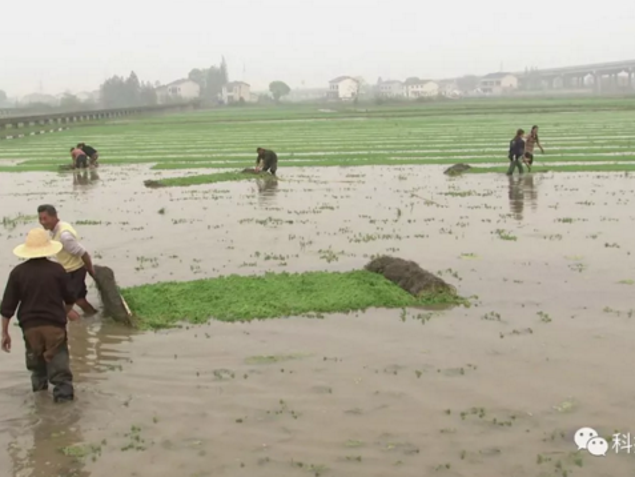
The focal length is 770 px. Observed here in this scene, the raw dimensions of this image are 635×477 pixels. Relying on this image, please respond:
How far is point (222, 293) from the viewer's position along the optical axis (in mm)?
10744

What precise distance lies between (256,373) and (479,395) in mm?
2281

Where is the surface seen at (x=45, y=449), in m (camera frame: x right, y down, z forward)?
(-2.31, 1.80, 6.40)

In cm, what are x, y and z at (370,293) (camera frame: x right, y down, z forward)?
(73, 76, 1066)

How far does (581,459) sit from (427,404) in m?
1.49

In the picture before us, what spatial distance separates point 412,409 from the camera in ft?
23.6

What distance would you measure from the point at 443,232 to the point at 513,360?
7.51 m

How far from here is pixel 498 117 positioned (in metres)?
64.9

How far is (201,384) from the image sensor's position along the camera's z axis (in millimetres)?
7779

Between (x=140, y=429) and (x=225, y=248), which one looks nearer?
(x=140, y=429)

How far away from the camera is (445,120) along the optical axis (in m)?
62.2

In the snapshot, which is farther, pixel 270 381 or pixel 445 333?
pixel 445 333

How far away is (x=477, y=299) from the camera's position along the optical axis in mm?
10800

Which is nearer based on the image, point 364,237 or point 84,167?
point 364,237

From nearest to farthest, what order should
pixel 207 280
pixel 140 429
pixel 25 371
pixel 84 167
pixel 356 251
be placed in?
1. pixel 140 429
2. pixel 25 371
3. pixel 207 280
4. pixel 356 251
5. pixel 84 167

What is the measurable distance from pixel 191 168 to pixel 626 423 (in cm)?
2453

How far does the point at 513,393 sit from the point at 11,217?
14682 mm

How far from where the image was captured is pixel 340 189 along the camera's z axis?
74.9 feet

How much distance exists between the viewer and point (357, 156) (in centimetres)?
3244

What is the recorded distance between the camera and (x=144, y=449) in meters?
6.40

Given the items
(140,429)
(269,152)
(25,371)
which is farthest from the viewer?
(269,152)

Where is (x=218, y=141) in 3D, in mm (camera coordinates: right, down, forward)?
(-5777, -5662, 44734)

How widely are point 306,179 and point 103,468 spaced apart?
20.0 meters
